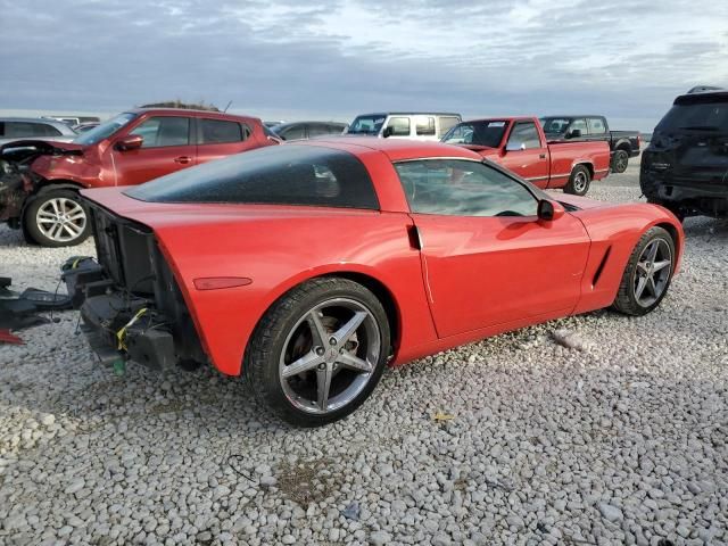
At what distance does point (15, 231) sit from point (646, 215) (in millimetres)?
7577

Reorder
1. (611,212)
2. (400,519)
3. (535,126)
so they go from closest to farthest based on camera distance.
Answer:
1. (400,519)
2. (611,212)
3. (535,126)

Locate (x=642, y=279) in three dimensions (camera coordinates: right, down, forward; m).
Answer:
(2.11, 0.05, 4.25)

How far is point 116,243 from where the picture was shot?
9.80 feet

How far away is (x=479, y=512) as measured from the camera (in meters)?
2.23

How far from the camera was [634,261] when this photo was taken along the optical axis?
407 centimetres

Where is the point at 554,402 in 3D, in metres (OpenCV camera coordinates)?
(1.04, 0.71, 3.07)

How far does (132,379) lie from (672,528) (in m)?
2.77

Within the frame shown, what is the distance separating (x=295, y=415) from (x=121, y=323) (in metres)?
0.93

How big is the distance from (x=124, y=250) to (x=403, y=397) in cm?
168

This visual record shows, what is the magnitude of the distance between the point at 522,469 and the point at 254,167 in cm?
206

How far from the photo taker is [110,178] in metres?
6.71

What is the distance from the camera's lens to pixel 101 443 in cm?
264

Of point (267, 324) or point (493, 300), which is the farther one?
point (493, 300)

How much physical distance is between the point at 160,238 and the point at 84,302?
992 millimetres

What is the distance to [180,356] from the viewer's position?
255cm

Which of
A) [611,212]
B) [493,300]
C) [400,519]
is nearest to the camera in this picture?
[400,519]

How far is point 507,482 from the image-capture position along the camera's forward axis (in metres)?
2.40

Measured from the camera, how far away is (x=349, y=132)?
590 inches

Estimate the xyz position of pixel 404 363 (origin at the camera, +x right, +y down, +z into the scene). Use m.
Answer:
(0.23, 0.51, 3.16)

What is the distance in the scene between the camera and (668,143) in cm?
704

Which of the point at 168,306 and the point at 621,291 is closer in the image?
the point at 168,306

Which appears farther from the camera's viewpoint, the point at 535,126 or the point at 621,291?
the point at 535,126
